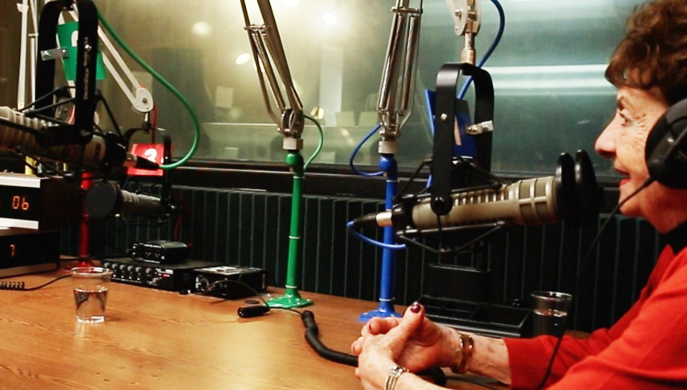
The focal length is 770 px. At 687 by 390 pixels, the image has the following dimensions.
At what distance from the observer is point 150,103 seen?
1.90m

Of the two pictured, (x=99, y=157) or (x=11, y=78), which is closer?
(x=99, y=157)

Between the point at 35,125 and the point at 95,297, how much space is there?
34cm

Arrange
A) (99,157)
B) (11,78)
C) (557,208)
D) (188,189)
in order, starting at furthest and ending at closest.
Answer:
(11,78) → (188,189) → (99,157) → (557,208)

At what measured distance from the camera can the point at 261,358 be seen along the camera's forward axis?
1240 mm

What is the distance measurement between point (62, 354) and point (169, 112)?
148 centimetres

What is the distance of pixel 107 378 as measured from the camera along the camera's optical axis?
109cm

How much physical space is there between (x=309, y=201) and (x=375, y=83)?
401mm

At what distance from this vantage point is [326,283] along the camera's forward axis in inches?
81.5

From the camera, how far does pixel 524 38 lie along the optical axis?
2.01 meters

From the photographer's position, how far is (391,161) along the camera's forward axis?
5.36ft

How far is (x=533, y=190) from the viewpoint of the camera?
1.12 meters

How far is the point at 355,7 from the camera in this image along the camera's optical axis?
2264mm

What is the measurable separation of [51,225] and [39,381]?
1.00 meters

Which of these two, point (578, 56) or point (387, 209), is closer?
point (387, 209)

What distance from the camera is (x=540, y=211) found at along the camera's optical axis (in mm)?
1105

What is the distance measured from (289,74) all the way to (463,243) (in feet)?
2.05

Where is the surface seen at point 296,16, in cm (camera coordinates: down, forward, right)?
(-55, 235, -15)

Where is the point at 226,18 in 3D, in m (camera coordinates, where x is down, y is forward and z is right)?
(-0.58, 2.49, -0.38)

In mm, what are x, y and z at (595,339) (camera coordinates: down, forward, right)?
(228, 1236, 398)

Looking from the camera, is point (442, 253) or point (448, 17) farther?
point (448, 17)

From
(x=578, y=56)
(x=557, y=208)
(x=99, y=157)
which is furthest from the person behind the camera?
(x=578, y=56)

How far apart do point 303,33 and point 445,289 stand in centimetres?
113
